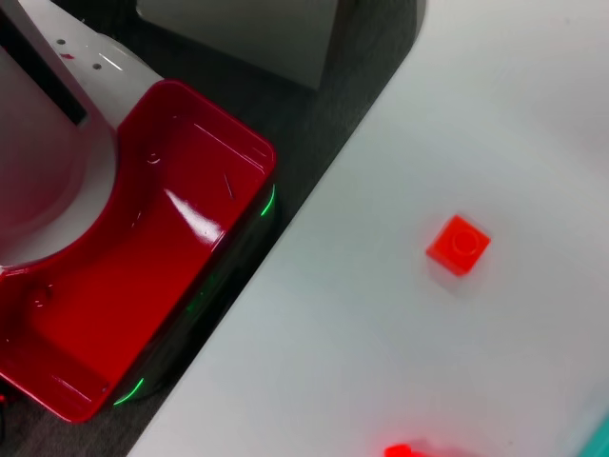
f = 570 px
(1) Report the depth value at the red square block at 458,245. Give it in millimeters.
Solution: Approx. 201 mm.
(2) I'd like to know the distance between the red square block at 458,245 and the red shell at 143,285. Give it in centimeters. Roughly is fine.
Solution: Approx. 58 cm.
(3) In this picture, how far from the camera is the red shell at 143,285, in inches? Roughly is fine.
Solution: Approx. 28 in.
